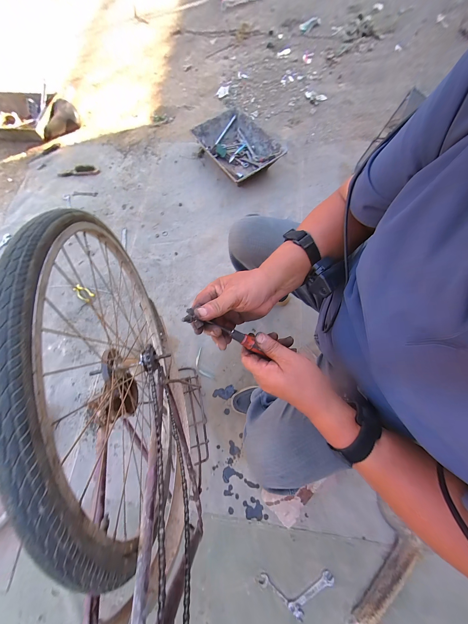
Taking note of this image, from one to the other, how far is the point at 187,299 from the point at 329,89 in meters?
1.403

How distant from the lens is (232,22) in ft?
4.373

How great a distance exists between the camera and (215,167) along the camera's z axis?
1.119 metres

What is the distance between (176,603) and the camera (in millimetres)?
360

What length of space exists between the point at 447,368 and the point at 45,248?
411 mm

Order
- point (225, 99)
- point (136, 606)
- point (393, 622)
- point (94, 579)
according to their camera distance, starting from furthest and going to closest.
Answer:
point (225, 99) → point (393, 622) → point (136, 606) → point (94, 579)

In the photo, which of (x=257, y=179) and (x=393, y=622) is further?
(x=257, y=179)

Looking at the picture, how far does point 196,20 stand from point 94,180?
1.327 metres

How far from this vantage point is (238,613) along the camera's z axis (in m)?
0.644

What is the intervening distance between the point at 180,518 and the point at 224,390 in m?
0.387

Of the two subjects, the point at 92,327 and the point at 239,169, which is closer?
the point at 92,327

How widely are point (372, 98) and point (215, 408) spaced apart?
1.732m

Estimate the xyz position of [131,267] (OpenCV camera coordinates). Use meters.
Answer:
(-0.300, -0.129, 0.601)

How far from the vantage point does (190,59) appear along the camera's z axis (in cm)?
139.8

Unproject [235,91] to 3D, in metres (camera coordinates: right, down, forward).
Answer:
(0.007, -1.387, 1.295)

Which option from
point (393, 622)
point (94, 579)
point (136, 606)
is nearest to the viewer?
point (94, 579)

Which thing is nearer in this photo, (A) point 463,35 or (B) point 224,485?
(B) point 224,485

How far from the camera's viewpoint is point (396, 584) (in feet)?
2.010

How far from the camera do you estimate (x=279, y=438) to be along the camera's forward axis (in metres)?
0.344

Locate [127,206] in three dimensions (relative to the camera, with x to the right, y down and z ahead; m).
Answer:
(-0.586, -0.582, 1.139)

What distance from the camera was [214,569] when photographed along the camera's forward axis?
2.188 ft

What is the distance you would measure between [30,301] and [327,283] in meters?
0.340

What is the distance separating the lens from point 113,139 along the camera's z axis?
4.180ft
